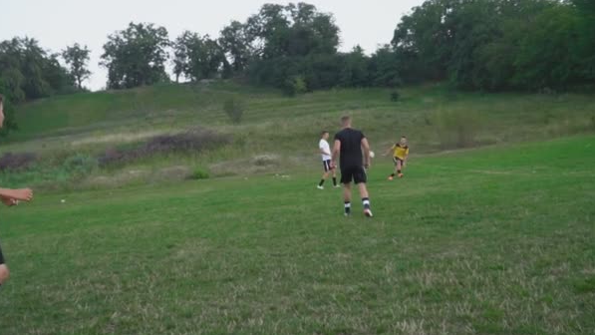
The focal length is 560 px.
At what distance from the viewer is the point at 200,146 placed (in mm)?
45777

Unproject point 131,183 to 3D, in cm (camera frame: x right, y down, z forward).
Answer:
(-999, 99, 3374)

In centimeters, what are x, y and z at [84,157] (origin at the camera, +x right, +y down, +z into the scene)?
(-1662, -82, 4380)

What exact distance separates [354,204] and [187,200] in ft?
25.8

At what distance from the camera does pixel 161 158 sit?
43.5m

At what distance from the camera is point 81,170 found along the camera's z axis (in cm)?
3905

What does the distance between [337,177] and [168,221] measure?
13385mm

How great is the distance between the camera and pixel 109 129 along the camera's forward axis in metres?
69.3

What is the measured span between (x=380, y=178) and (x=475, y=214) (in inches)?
515

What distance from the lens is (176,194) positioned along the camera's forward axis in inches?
945

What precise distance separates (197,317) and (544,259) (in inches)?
161

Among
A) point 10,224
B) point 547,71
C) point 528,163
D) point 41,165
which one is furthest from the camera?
point 547,71

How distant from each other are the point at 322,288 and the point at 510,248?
2.92 metres

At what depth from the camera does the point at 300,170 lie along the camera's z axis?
3412 centimetres

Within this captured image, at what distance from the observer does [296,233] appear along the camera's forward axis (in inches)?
398

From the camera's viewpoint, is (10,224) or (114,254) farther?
(10,224)

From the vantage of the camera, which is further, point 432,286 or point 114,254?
point 114,254

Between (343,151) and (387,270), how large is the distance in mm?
5857

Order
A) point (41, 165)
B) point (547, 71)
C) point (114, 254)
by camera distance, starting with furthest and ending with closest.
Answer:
point (547, 71)
point (41, 165)
point (114, 254)

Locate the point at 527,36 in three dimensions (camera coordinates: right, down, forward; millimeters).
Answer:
(31639, -18011, 77311)

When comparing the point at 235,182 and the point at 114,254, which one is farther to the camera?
the point at 235,182

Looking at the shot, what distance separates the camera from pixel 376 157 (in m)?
39.6

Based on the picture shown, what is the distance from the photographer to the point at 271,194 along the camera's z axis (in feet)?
63.9
